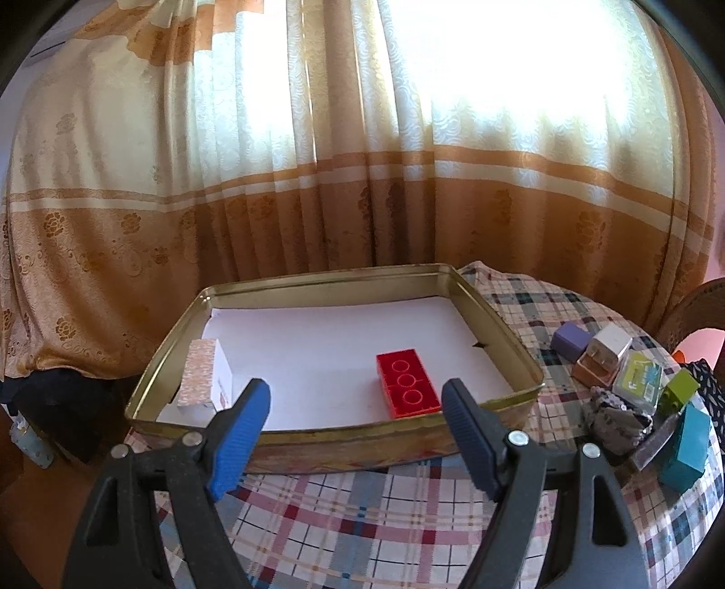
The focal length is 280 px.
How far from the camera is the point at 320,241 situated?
0.73 m

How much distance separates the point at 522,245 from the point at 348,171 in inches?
15.54

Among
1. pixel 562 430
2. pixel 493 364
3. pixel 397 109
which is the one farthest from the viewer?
pixel 397 109

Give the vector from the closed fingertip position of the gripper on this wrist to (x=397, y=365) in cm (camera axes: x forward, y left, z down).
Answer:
(7.3, -3.2, 0.7)

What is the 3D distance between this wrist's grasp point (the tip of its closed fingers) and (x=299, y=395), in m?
0.10

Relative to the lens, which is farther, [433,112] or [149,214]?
[149,214]

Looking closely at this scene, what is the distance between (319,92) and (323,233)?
384 mm

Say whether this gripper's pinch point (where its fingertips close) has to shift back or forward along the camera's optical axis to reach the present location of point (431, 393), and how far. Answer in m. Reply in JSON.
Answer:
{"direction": "forward", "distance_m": 0.043}

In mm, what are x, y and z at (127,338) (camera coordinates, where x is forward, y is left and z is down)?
(739, 811, 101)

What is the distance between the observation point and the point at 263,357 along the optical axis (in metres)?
0.25

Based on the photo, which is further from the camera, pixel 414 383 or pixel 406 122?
pixel 406 122

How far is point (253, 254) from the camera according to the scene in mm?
964

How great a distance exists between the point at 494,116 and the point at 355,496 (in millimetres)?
624

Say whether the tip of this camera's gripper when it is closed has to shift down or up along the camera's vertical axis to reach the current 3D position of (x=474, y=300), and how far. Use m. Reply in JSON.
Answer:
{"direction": "up", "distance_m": 0.044}

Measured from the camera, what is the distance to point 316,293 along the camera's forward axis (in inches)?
12.14

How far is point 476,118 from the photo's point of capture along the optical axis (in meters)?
0.42

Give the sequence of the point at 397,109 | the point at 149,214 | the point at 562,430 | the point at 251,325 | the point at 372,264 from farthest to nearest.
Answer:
1. the point at 149,214
2. the point at 372,264
3. the point at 397,109
4. the point at 251,325
5. the point at 562,430

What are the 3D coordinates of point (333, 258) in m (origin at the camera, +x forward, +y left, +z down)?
(0.728, 0.057, -0.139)

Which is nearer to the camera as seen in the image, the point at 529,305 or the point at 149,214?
the point at 529,305

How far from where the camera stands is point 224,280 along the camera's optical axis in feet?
3.67

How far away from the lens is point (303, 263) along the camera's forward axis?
81.0 cm

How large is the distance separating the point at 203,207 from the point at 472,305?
1130mm

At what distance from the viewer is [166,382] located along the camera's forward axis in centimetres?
19.1

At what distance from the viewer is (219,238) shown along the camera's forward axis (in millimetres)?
1012

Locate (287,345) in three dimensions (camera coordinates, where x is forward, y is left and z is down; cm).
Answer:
(26.1, 6.4, 3.4)

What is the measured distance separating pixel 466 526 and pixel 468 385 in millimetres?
113

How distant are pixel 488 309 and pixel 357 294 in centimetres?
14.6
